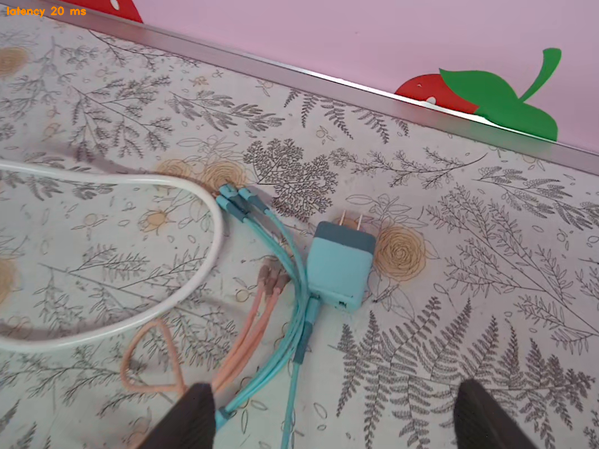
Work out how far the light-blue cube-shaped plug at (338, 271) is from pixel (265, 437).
9.8 centimeters

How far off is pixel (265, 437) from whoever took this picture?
23.2 centimeters

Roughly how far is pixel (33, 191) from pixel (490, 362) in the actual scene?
35.6 centimeters

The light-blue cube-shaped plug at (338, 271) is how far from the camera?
24.1 centimeters

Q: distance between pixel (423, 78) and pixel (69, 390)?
34.0 centimeters

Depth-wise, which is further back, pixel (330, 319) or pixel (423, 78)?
pixel (423, 78)

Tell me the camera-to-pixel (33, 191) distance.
31.7 centimeters

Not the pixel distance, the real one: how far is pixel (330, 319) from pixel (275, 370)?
4.6 centimeters

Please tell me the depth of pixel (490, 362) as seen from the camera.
23.5 centimeters

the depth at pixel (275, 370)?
23.2 centimeters

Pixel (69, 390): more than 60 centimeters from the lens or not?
no

